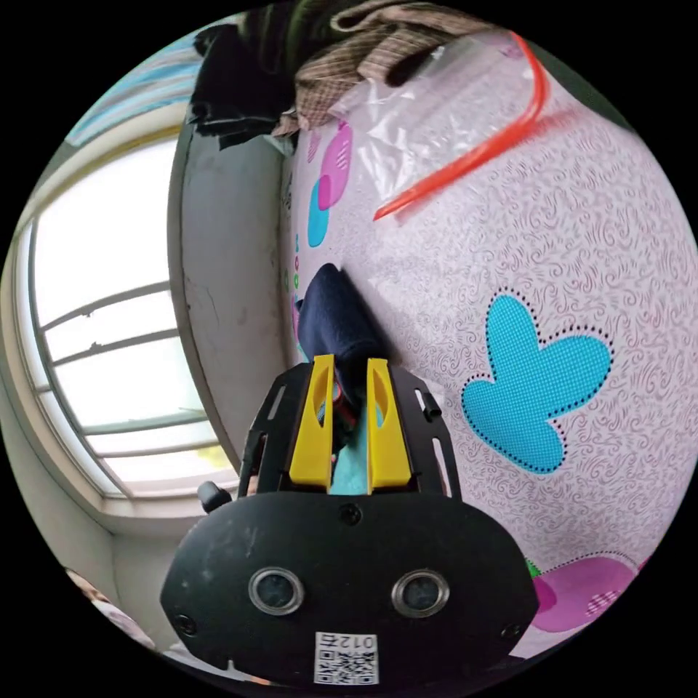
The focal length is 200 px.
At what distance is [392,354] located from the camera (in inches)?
8.36
